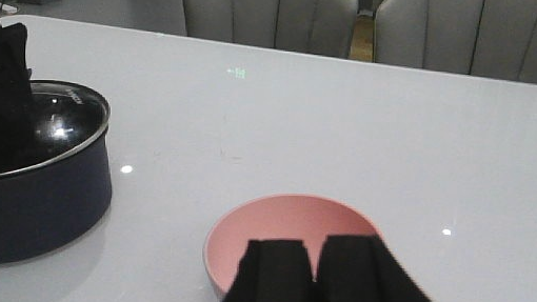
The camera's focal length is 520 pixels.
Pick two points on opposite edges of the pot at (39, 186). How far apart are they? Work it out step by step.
Physical span: about 16.4 cm
Edge pixels: (40, 81), (40, 254)
Apparent span = 254 - 81 = 173 px
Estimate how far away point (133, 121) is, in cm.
67.7
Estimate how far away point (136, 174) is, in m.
0.562
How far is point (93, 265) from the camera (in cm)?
43.5
